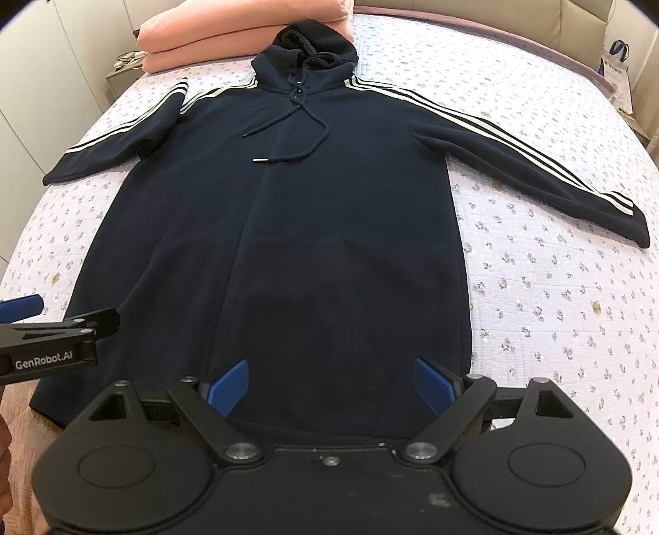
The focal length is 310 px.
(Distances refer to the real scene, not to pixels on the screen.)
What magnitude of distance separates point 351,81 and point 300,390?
0.540 meters

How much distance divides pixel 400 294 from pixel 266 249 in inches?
5.81

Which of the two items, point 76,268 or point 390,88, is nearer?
point 76,268

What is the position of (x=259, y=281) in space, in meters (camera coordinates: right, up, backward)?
(-0.079, 0.004, -0.299)

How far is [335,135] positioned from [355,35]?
56.8 cm

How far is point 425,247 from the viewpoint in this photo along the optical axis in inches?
12.31

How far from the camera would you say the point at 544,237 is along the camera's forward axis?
1.089 ft

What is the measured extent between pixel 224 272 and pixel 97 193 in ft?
1.134

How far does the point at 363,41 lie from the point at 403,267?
72.8 cm

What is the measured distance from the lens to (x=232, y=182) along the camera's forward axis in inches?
14.39

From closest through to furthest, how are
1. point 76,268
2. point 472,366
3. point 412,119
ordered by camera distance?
point 472,366, point 76,268, point 412,119

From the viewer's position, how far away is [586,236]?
13.15 inches

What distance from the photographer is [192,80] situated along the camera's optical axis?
1.827 ft

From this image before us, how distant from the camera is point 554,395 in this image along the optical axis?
0.071 metres

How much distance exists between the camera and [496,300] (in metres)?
0.296

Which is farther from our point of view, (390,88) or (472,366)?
(390,88)

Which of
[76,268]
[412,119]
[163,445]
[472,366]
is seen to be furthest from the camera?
[412,119]

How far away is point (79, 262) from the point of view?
12.95 inches

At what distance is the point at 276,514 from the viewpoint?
38mm

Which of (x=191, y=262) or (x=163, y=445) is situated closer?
(x=163, y=445)

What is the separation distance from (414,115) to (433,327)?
0.351m

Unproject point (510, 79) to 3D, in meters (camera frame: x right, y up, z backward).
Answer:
(0.471, 0.558, -0.580)

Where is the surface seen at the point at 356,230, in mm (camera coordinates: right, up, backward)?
(21, 59, -325)
